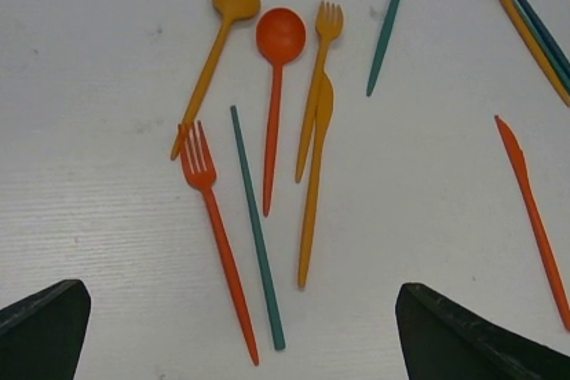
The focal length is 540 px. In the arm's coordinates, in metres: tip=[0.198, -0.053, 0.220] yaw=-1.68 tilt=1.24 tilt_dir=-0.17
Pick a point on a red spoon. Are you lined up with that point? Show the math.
Red spoon: pixel (281, 36)
Where the gripper would land if lowered vertically: (191, 370)
Error right in the image ≈ 0.057 m
Error up in the image ≈ 0.258 m
Image right, in the arm's axes = (cos(yaw), sin(yaw)) = (cos(-1.68), sin(-1.68)) = (-0.109, -0.994)
Image up, in the arm's axes = (-sin(yaw), cos(yaw)) = (0.994, -0.109)
Move = error right × image right + error up × image up = 0.057 × (-0.109, -0.994) + 0.258 × (0.994, -0.109) = (0.250, -0.085) m
Goal = tip + move = (0.198, -0.053) + (0.250, -0.085) = (0.448, -0.138) m
Distance to move = √(0.250² + (-0.085)²) = 0.264 m
Lined up (within 0.02 m)? 0.264 ≥ 0.02, so no
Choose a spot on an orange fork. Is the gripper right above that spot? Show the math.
Orange fork: pixel (198, 167)
Where the gripper would land if lowered vertically: (191, 370)
Error right in the image ≈ -0.002 m
Error up in the image ≈ 0.143 m
Image right, in the arm's axes = (cos(yaw), sin(yaw)) = (cos(-1.68), sin(-1.68)) = (-0.109, -0.994)
Image up, in the arm's axes = (-sin(yaw), cos(yaw)) = (0.994, -0.109)
Move = error right × image right + error up × image up = -0.002 × (-0.109, -0.994) + 0.143 × (0.994, -0.109) = (0.142, -0.014) m
Goal = tip + move = (0.198, -0.053) + (0.142, -0.014) = (0.340, -0.067) m
Distance to move = √(0.142² + (-0.014)²) = 0.143 m
Lined up (within 0.02 m)? 0.143 ≥ 0.02, so no
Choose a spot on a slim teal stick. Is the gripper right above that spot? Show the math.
Slim teal stick: pixel (237, 132)
Where the gripper would land if lowered vertically: (191, 370)
Error right in the image ≈ 0.026 m
Error up in the image ≈ 0.175 m
Image right, in the arm's axes = (cos(yaw), sin(yaw)) = (cos(-1.68), sin(-1.68)) = (-0.109, -0.994)
Image up, in the arm's axes = (-sin(yaw), cos(yaw)) = (0.994, -0.109)
Move = error right × image right + error up × image up = 0.026 × (-0.109, -0.994) + 0.175 × (0.994, -0.109) = (0.171, -0.045) m
Goal = tip + move = (0.198, -0.053) + (0.171, -0.045) = (0.369, -0.098) m
Distance to move = √(0.171² + (-0.045)²) = 0.177 m
Lined up (within 0.02 m)? 0.177 ≥ 0.02, so no
